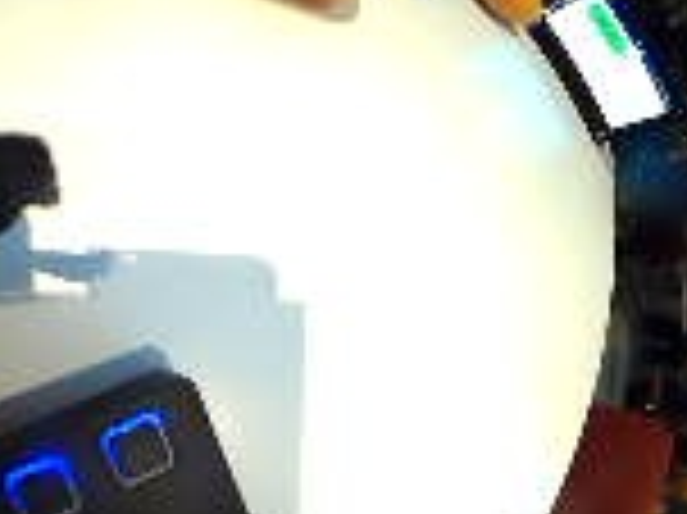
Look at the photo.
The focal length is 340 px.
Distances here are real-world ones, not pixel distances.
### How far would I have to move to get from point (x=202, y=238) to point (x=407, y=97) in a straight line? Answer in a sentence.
Measured in 3D, the distance from point (x=202, y=238) to point (x=407, y=97) is 108 mm.

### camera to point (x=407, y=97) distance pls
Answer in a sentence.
The distance between the lens and point (x=407, y=97) is 149 mm.

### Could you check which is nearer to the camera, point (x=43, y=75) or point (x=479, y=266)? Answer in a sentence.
From the camera's viewpoint, the closer of point (x=43, y=75) and point (x=479, y=266) is point (x=43, y=75).

